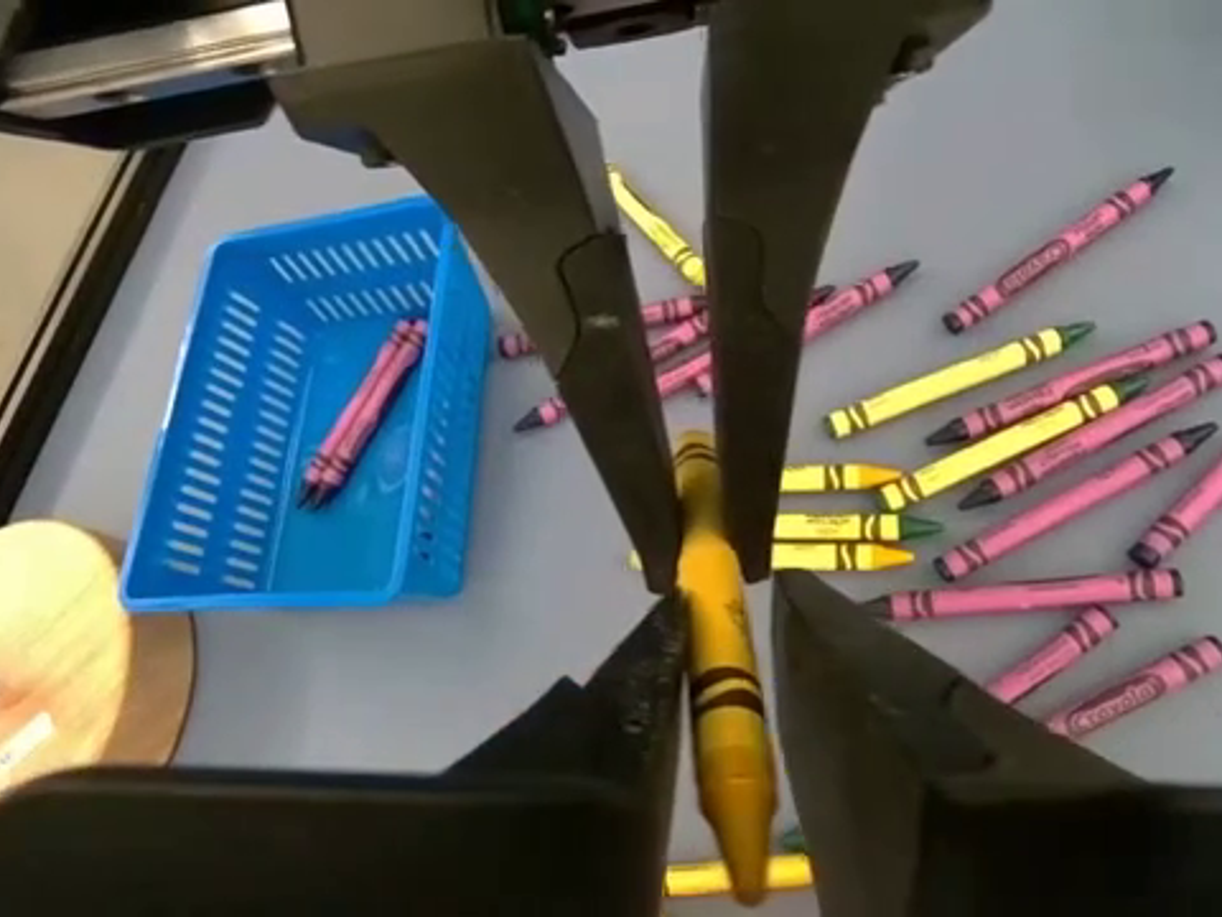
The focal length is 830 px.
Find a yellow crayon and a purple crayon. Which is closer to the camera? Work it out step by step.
Yellow crayon: at (1047, 342), depth ≈ 26.7 cm
Purple crayon: at (1200, 500), depth ≈ 23.6 cm
Depths: 23.6 < 26.7
Closer to the camera: purple crayon
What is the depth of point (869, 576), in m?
0.264
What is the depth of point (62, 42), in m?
0.093
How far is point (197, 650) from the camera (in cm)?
33.2
